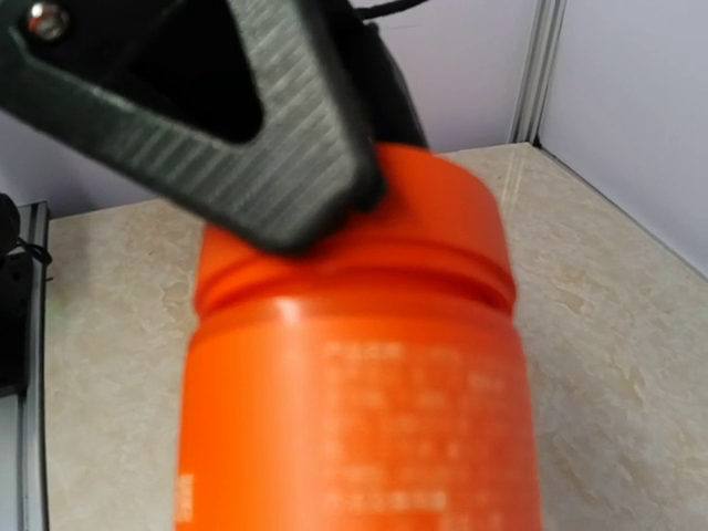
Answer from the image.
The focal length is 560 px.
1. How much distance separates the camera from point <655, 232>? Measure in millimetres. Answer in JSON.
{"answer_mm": 710}
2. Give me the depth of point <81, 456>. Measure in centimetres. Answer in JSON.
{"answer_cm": 39.5}
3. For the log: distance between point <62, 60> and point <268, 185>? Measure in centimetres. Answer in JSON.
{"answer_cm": 4.7}
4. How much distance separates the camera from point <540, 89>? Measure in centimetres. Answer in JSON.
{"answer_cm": 85.1}
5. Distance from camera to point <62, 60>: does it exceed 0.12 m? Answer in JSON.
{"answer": false}
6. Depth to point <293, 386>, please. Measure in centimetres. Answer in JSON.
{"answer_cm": 6.0}
